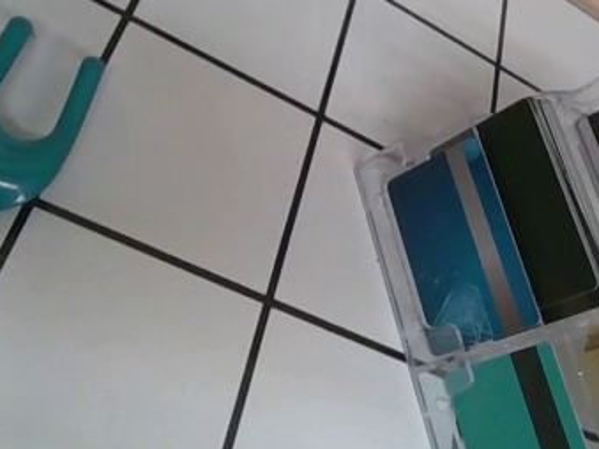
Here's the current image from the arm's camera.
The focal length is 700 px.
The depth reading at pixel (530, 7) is 45.6cm.
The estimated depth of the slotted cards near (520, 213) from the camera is 28.9cm.
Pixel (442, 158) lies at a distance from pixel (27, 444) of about 20.2cm.
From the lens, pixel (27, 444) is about 22.9cm away.
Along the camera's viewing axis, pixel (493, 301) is 29.2cm out.
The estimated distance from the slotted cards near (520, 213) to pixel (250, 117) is 12.6cm.
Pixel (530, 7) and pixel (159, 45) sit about 26.7cm from each other.
